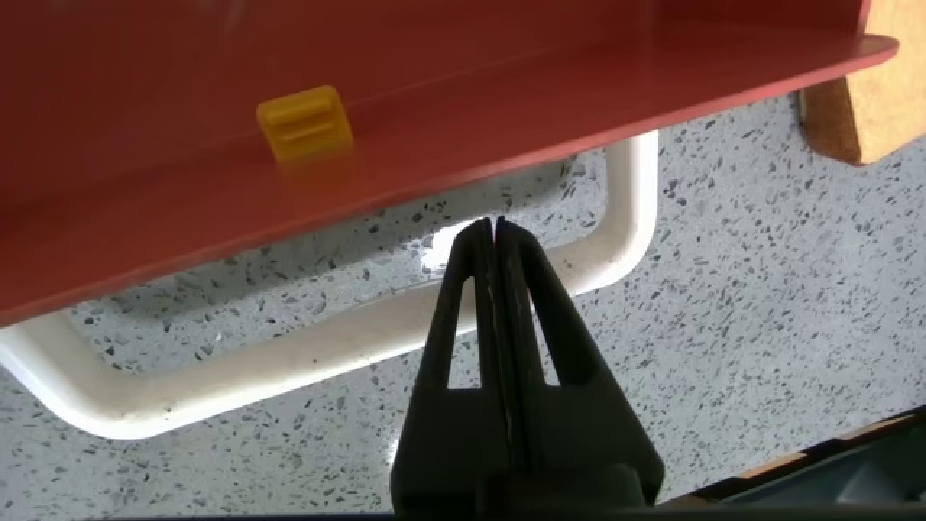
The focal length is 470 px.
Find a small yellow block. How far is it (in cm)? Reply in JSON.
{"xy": [300, 117], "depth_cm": 9.7}
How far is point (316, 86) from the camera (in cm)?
11.6
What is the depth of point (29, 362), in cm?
11.3
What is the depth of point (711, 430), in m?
0.23
